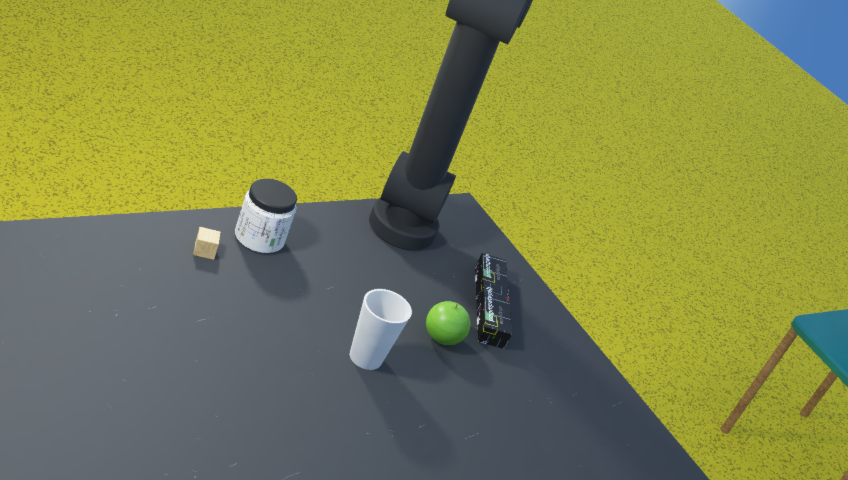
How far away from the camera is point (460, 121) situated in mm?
1838

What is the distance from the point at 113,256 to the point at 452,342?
0.540 m

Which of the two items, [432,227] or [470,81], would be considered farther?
[432,227]

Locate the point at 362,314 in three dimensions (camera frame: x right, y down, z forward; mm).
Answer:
(-91, 110, 1679)

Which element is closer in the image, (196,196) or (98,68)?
(196,196)

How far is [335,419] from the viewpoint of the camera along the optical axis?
1.618m

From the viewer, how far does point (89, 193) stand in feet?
11.035

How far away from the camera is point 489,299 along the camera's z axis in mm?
1911

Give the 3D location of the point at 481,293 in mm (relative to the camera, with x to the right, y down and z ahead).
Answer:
(98, 91, 1936)

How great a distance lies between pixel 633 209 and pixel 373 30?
1374 millimetres

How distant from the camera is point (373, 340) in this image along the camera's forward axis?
1682 mm

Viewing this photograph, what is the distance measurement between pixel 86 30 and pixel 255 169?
898 mm

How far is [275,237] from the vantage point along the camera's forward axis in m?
1.841

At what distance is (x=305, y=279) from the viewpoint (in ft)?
6.050

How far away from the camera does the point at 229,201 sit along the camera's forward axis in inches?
140.44

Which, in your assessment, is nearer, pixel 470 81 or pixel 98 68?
pixel 470 81

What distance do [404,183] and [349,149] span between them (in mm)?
2127
